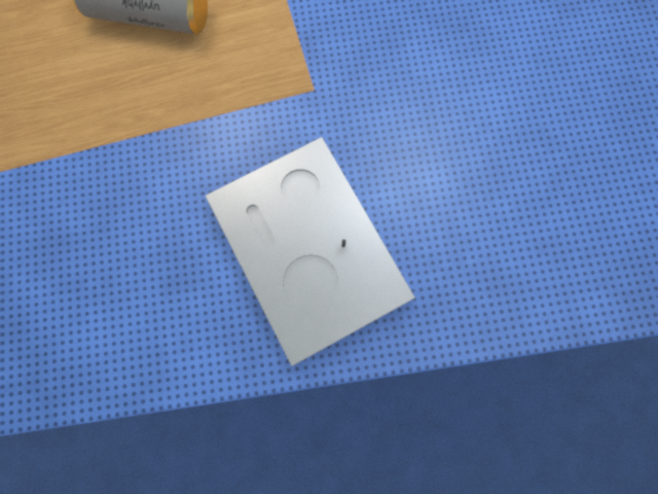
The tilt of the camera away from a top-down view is 12°.
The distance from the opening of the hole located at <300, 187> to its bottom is 0.4 centimetres.
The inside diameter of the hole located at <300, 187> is 3.9 centimetres.
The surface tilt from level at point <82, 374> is 0°.
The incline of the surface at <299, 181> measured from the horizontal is 0°.
